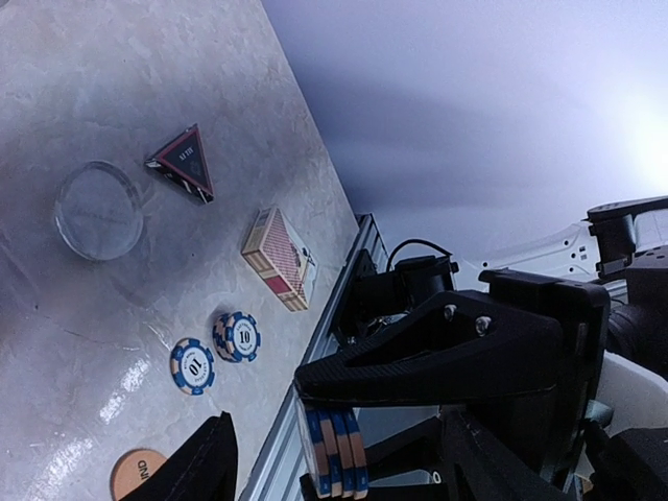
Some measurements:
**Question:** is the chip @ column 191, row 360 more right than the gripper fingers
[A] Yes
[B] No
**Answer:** [B] No

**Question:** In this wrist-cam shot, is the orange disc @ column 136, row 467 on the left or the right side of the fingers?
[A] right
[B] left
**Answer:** [B] left

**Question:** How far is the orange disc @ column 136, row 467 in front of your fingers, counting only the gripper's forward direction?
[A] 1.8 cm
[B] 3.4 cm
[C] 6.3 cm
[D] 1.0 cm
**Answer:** [B] 3.4 cm

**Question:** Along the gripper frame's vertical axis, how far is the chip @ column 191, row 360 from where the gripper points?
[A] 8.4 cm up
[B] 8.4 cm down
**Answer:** [B] 8.4 cm down

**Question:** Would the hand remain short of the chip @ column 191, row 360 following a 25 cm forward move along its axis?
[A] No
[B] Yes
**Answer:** [A] No

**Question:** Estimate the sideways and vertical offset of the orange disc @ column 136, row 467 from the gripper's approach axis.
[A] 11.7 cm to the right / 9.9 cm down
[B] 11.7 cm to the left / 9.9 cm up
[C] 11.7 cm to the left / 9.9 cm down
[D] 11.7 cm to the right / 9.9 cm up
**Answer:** [C] 11.7 cm to the left / 9.9 cm down

